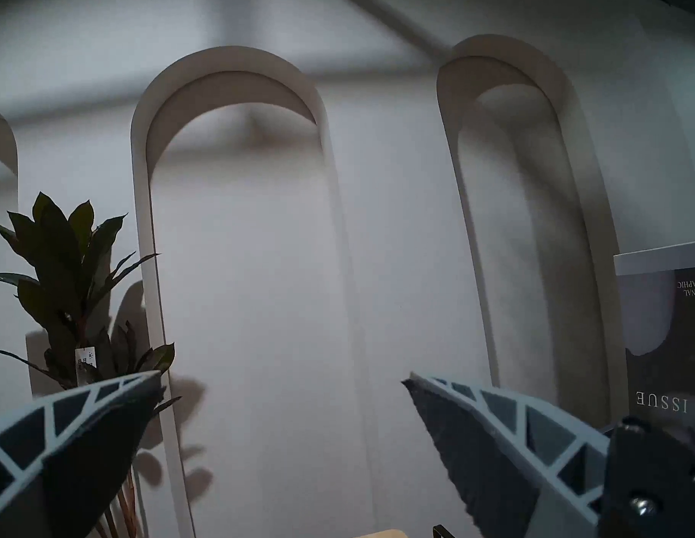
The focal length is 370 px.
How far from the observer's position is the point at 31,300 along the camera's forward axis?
3.101ft

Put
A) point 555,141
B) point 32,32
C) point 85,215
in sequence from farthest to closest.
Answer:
1. point 555,141
2. point 32,32
3. point 85,215

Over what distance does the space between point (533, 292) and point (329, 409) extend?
1.108m

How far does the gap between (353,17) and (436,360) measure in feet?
4.995

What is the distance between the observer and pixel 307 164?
5.426 ft

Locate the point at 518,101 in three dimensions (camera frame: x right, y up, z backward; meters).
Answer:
(0.906, 0.871, -1.930)

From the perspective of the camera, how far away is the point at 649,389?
0.996ft

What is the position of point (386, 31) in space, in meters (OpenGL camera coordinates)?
(0.191, 1.068, -1.611)

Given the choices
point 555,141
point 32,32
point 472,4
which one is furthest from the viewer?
point 555,141

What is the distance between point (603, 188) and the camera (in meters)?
1.751

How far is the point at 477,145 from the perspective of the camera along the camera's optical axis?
1.848 meters

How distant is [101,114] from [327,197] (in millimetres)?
1012

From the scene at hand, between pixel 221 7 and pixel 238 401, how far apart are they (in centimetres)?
172.5

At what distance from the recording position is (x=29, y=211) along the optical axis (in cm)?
120.8

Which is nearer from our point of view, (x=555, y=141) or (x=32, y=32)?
(x=32, y=32)

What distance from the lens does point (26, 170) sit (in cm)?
122.0

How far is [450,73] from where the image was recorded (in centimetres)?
187.0

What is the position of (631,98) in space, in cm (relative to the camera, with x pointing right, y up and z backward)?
(157.1, 92.0, -188.2)

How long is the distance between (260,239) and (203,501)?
115.8 centimetres

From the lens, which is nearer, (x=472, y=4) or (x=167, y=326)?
(x=167, y=326)

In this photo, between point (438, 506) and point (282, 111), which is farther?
point (282, 111)

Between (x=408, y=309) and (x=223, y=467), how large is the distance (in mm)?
1018

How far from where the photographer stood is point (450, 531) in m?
1.433
